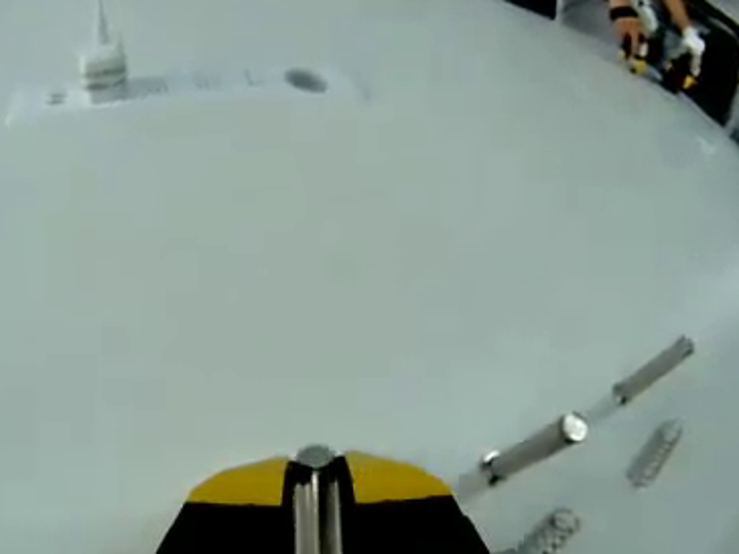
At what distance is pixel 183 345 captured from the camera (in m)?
0.173

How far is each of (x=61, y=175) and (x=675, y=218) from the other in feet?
1.913

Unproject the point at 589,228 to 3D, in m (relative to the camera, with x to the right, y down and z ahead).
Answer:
(0.185, -0.038, 0.325)

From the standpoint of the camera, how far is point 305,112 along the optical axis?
31.0cm

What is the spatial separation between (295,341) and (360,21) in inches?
18.43

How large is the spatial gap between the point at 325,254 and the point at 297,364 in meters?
0.067

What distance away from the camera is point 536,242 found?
289 mm

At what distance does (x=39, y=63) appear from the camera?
274 millimetres

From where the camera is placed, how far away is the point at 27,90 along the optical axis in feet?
0.811

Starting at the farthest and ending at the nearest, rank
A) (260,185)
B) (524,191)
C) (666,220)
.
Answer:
(666,220)
(524,191)
(260,185)

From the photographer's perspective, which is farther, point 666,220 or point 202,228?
point 666,220

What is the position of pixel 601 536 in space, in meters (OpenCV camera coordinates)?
(0.123, 0.131, 0.167)

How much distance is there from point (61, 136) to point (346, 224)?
8.03 inches

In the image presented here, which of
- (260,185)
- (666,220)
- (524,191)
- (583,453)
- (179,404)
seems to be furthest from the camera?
(666,220)

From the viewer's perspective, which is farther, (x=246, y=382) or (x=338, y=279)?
(x=338, y=279)

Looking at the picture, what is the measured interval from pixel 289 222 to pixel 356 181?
0.060 metres

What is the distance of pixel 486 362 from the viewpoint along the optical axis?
214 millimetres

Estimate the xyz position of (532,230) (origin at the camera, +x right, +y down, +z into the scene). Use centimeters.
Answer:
(11.9, -3.2, 29.7)

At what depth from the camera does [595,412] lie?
21.3 cm

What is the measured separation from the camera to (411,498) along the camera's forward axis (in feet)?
0.279

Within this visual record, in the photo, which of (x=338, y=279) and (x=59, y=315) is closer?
(x=59, y=315)

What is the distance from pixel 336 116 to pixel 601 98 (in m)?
0.543

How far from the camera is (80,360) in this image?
0.497 ft
